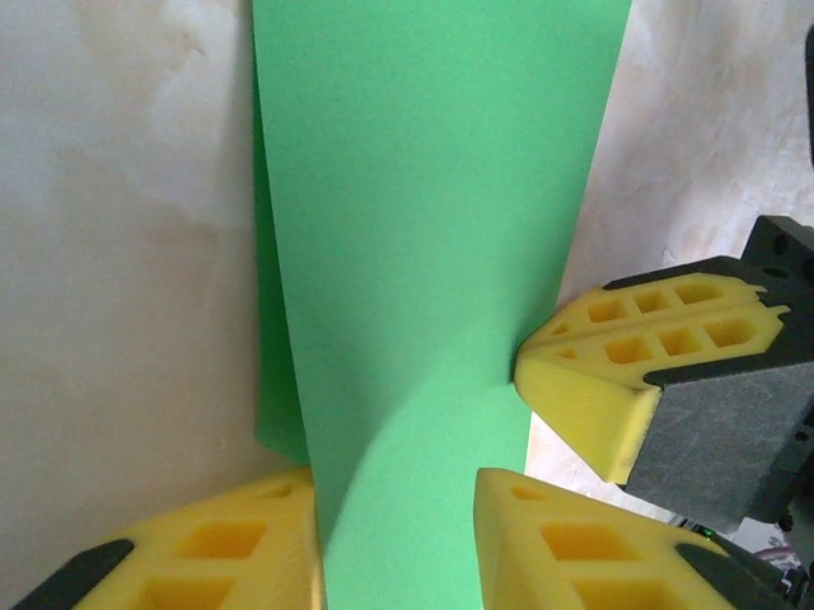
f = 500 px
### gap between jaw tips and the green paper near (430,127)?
About 0.070 metres.

